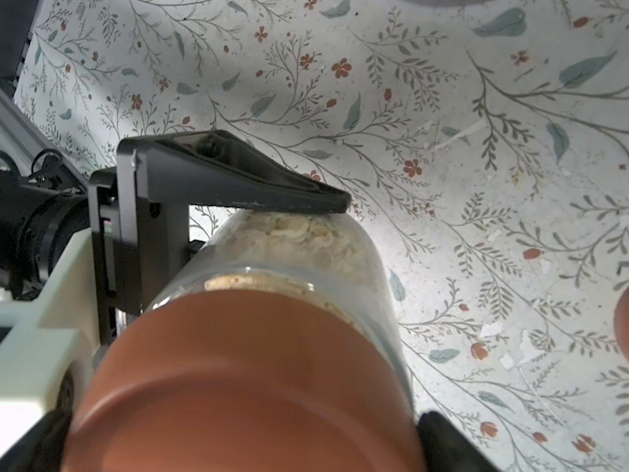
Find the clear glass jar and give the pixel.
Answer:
(309,246)

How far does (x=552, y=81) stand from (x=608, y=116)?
40 mm

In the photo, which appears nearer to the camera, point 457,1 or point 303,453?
point 303,453

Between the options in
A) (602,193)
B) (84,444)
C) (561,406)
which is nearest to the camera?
(84,444)

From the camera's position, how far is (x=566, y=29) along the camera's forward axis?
0.980ft

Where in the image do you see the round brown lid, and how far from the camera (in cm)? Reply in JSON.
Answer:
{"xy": [245, 401], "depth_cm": 7.4}

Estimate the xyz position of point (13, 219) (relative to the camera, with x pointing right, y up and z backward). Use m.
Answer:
(-0.160, 0.008, -0.180)

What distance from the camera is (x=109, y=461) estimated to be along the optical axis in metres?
0.074

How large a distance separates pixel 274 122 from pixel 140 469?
0.340 m

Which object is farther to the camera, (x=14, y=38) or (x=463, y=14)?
(x=14, y=38)

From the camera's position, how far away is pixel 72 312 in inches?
5.10

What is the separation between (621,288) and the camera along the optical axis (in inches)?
11.99

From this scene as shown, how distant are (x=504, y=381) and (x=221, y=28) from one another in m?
0.399

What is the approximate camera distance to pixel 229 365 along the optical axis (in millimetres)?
74

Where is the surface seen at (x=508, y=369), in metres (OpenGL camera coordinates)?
(0.143, -0.094, -0.331)

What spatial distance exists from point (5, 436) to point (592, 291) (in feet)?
1.139

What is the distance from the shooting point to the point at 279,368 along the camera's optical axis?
0.076m

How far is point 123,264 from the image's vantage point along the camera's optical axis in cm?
15.0

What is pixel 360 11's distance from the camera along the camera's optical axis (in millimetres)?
344
